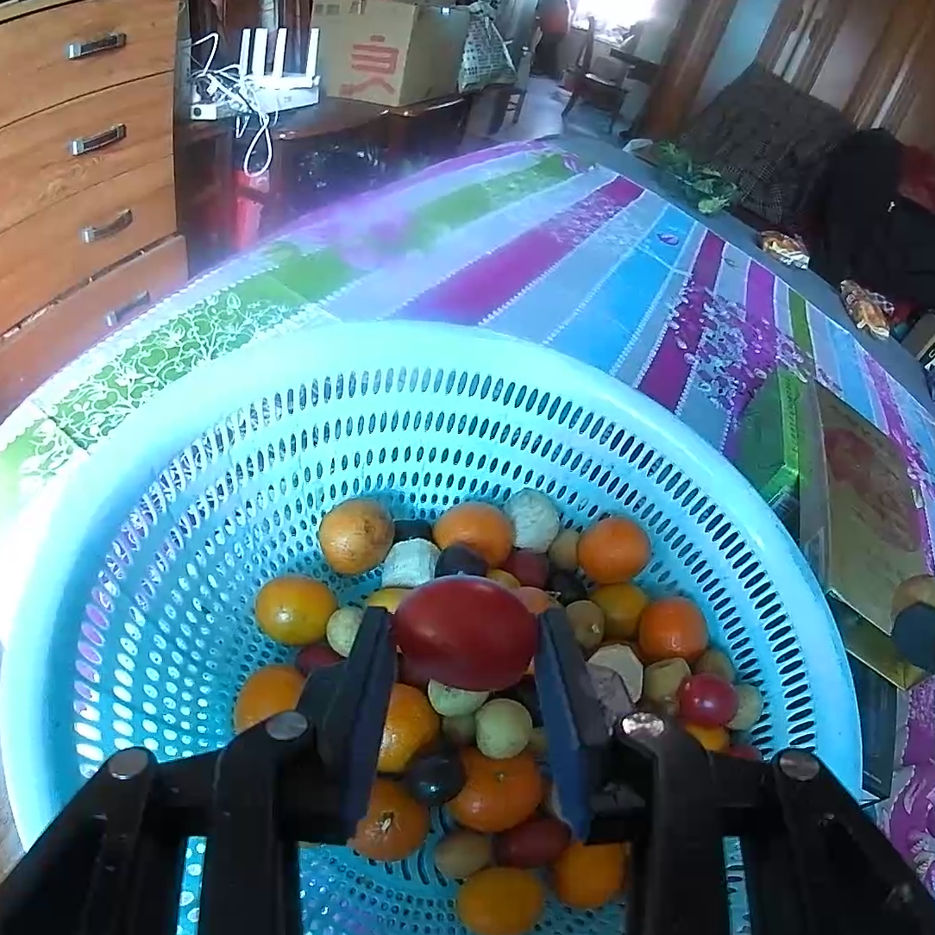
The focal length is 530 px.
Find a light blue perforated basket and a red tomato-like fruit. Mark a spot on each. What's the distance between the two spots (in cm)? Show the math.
Light blue perforated basket: pixel (136, 637), depth: about 16.8 cm
Red tomato-like fruit: pixel (462, 630), depth: about 10.6 cm
Difference in the image plane: about 12.4 cm
Depth difference = 16.8 - 10.6 = 6.2 cm
Straight-line distance = sqrt(difference in the image plane^2 + depth difference^2) = sqrt(12.4^2 + 6.2^2) = 13.9 cm
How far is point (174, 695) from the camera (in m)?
0.189
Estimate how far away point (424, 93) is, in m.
1.213
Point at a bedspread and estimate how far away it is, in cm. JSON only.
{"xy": [534, 241], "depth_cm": 57.5}
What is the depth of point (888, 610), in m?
0.228
